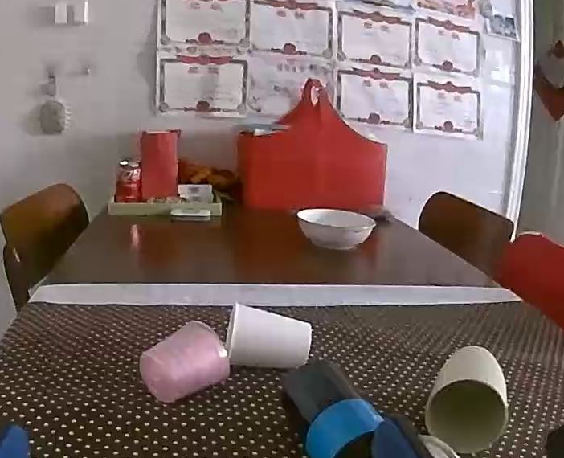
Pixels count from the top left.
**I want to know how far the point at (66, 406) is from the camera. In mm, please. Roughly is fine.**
Roughly 426 mm from the viewpoint.

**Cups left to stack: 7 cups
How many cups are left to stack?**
There are 7 cups left to stack.

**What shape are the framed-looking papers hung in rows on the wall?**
Rectangular

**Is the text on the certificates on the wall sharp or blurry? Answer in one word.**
Blurry

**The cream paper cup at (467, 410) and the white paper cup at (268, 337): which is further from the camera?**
The white paper cup is further.

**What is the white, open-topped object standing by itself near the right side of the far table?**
A bowl

